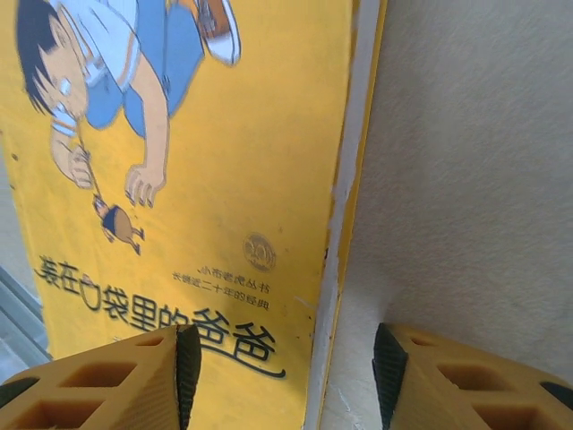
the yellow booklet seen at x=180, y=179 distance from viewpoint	3.4 in.
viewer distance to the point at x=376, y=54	2.8 in.
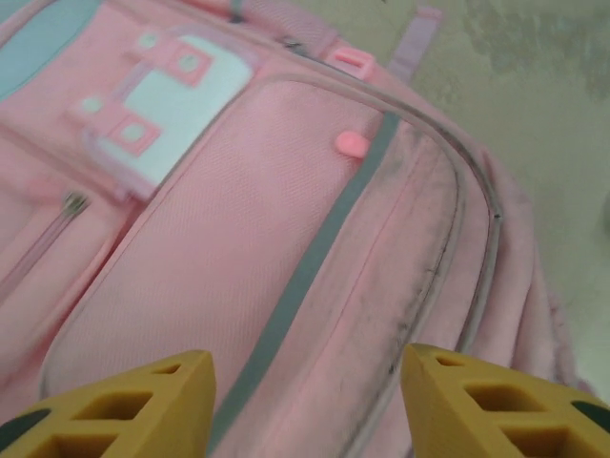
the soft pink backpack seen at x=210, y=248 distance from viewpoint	7.5 in.
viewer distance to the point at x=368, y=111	8.9 in.
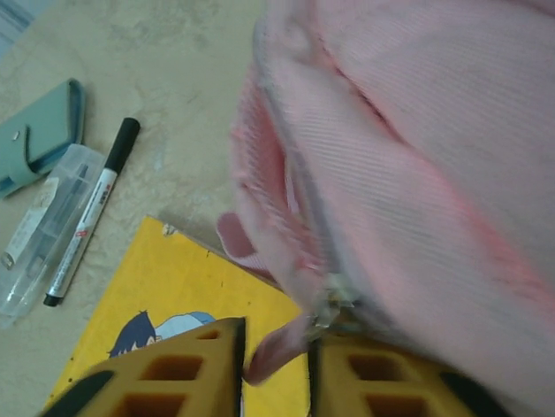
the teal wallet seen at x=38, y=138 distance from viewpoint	11.3 in.
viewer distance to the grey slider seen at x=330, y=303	3.0 in.
